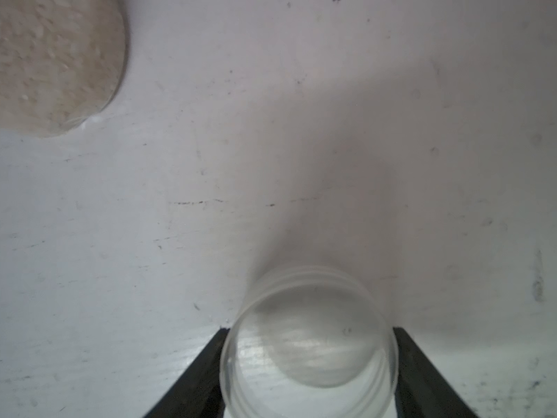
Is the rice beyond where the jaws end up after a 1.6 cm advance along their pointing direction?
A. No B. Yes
B

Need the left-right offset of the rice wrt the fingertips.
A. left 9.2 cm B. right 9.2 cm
A

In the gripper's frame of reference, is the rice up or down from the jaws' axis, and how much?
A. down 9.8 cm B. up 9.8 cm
B

